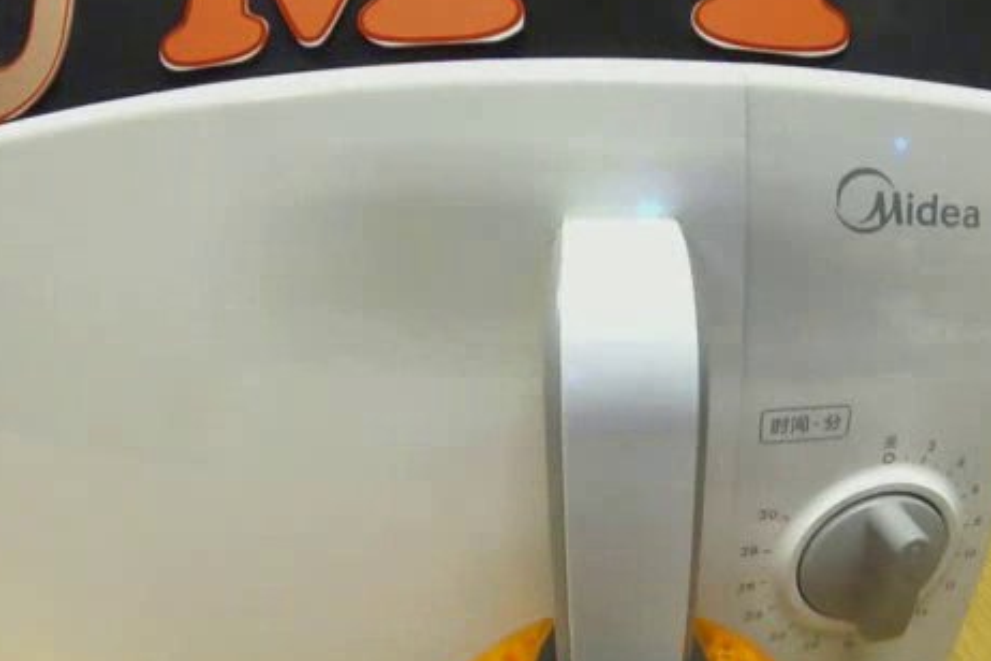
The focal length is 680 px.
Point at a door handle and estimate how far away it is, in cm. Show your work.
Pixel: (625, 456)
Opposite edges: (552, 518), (696, 518)
Apparent span = 696 - 552 = 144 px
Physical span ~ 2.3 cm
Distance from the camera = focal length * physical span / apparent span = 680 * 2.3 / 144 = 10.9 cm
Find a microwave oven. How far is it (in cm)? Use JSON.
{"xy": [260, 413], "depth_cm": 12.7}
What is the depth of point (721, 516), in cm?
13.4
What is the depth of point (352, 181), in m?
0.116
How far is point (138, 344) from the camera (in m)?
0.122
